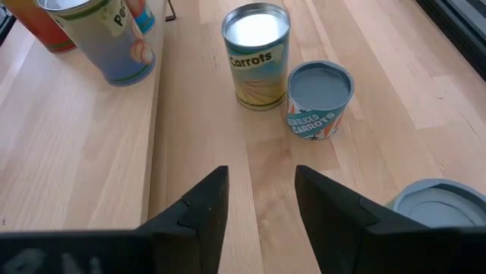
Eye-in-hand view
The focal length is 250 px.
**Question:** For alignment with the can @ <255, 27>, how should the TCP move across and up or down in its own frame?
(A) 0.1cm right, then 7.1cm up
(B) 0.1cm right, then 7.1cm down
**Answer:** A

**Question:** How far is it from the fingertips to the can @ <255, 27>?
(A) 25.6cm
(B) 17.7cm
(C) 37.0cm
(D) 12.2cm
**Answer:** B

